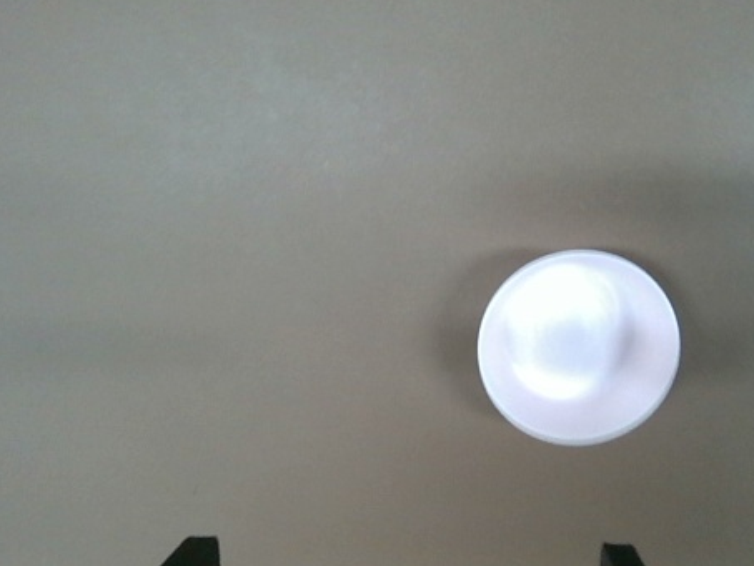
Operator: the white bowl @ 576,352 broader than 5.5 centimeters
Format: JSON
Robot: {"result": true}
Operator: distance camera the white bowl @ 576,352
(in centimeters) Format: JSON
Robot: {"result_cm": 41.9}
